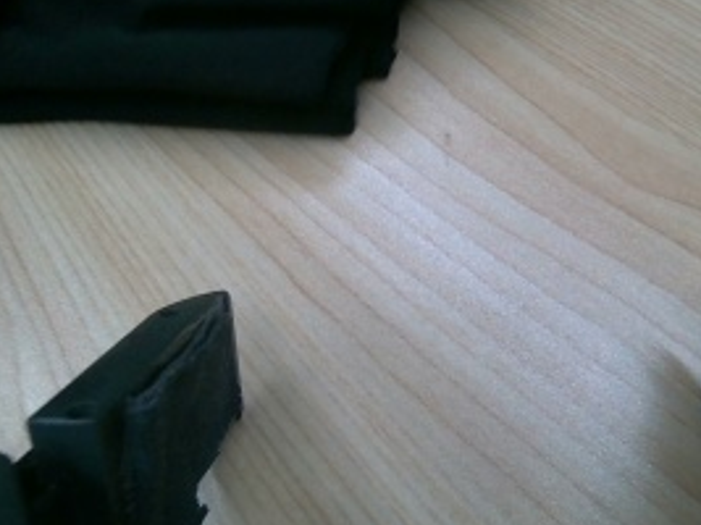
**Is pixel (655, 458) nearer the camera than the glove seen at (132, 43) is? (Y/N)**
Y

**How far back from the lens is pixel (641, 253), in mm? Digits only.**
110

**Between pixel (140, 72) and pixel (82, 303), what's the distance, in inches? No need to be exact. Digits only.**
2

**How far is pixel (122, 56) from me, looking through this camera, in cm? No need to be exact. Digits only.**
14

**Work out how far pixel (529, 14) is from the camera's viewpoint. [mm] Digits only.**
148

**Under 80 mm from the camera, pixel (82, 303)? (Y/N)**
N

